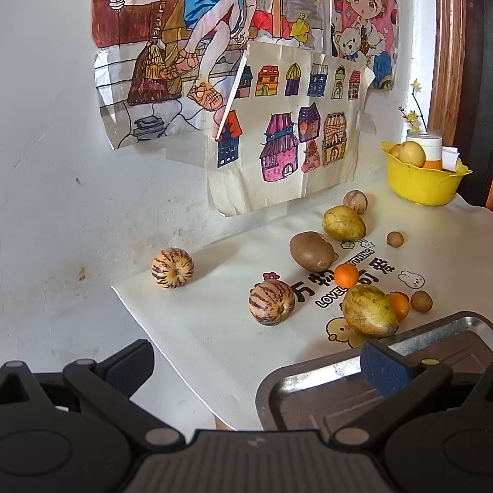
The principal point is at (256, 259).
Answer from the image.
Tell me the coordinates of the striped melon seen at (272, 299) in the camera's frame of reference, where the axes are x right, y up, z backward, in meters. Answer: (0.015, -0.036, -0.335)
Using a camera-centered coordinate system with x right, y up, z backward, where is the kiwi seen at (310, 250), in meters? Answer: (0.070, 0.019, -0.420)
